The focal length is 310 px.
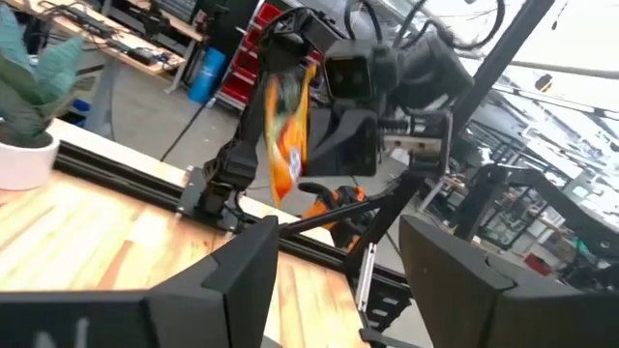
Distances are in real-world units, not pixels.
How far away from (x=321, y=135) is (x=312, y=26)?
0.323 m

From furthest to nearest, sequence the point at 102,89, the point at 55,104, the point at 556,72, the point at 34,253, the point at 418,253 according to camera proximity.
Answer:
the point at 556,72, the point at 102,89, the point at 55,104, the point at 34,253, the point at 418,253

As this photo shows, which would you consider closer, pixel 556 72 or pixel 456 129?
pixel 456 129

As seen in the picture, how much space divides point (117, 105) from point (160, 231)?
2.856 m

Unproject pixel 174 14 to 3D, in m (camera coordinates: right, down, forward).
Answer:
(-1.735, -2.043, 3.914)

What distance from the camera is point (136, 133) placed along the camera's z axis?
2.614 metres

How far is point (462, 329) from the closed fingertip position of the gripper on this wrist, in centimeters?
4.9

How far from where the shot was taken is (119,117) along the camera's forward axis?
2.705 metres

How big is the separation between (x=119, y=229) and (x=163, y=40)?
13.159ft

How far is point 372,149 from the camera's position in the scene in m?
0.267

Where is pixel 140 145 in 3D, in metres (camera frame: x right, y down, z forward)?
(-1.378, -0.252, 2.503)

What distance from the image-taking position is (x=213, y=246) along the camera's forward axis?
60.6cm

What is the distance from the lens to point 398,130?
0.270 metres

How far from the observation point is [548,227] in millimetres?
4108

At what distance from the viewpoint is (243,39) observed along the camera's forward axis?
4028 mm

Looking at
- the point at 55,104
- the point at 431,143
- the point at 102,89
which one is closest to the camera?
the point at 431,143

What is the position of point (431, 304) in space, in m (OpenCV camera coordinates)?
(0.032, 0.034, 0.082)

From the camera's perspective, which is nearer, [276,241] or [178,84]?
[276,241]

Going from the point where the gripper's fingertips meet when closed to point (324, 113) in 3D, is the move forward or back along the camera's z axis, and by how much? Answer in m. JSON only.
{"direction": "forward", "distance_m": 0.174}

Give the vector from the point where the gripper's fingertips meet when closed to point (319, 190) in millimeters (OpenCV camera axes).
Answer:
(48, 90, 2330)

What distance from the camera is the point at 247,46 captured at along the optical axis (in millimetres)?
4064

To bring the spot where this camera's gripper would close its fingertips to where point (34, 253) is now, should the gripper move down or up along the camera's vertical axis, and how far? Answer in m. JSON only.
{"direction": "down", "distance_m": 0.082}

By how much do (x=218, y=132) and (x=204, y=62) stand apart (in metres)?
1.069

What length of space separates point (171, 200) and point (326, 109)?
18.28 inches

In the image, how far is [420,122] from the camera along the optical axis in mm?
265

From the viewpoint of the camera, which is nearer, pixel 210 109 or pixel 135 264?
pixel 135 264

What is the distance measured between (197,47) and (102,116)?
2366mm
